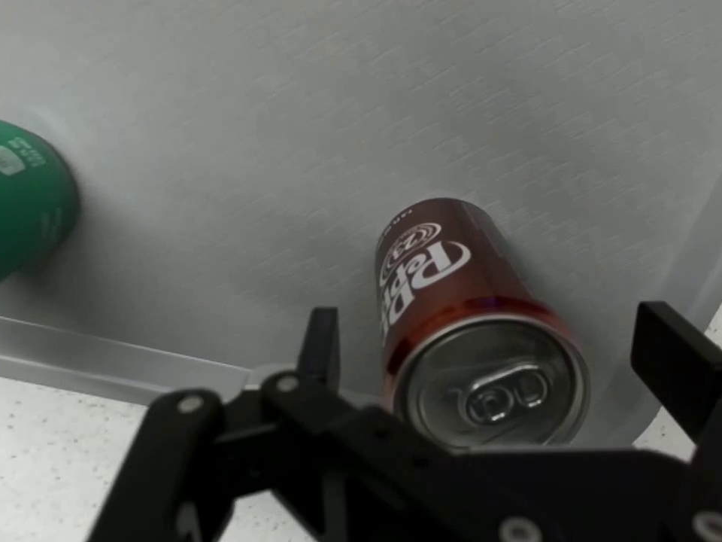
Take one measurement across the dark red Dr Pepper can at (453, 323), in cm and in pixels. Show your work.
Real span ≈ 5.2 cm
Endpoints: (381, 329), (557, 316)
Apparent span = √((557 − 381)² + (329 − 316)²) = 176 px
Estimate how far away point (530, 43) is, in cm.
21.2
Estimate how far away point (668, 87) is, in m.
0.22
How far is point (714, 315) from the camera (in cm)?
24.5
